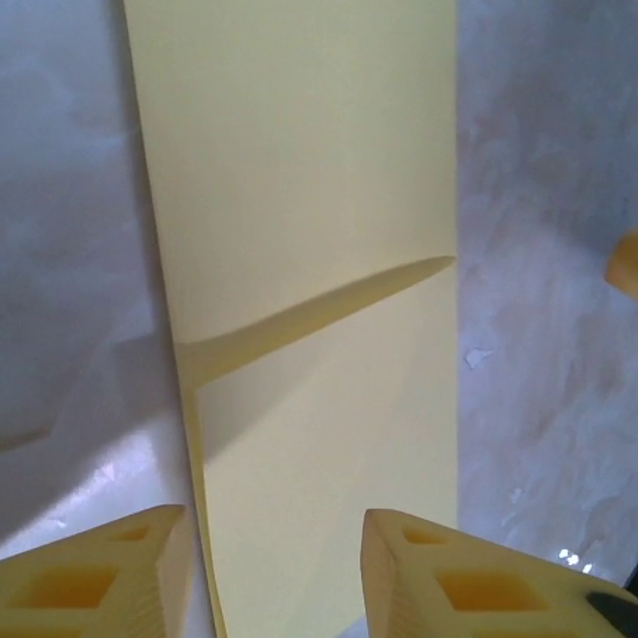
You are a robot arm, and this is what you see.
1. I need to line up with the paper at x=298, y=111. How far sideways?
0.005 m to the right.
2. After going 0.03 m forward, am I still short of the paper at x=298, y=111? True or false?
True.
